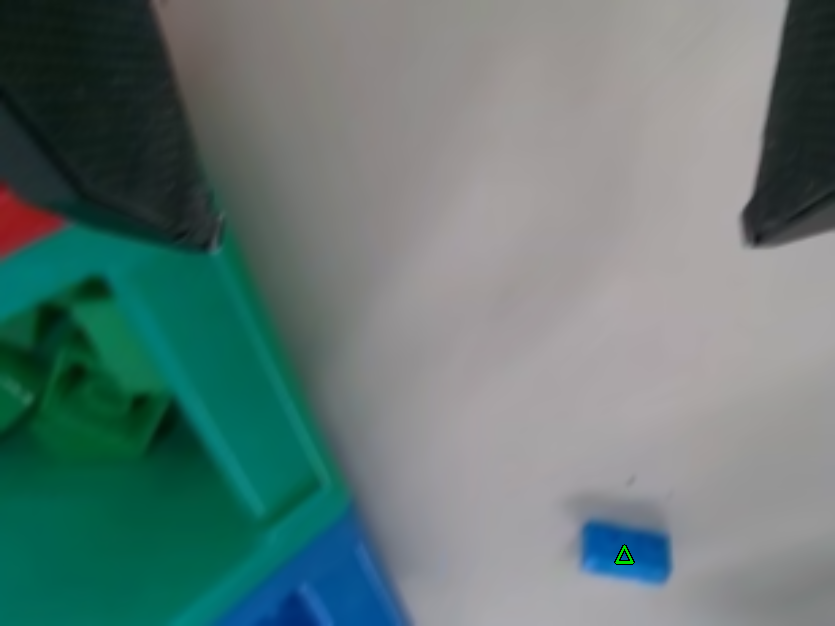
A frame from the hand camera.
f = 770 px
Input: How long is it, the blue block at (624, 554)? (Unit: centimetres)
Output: 3.4
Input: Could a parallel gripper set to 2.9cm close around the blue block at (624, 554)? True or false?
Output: True
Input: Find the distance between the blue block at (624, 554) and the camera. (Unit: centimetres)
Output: 28.1
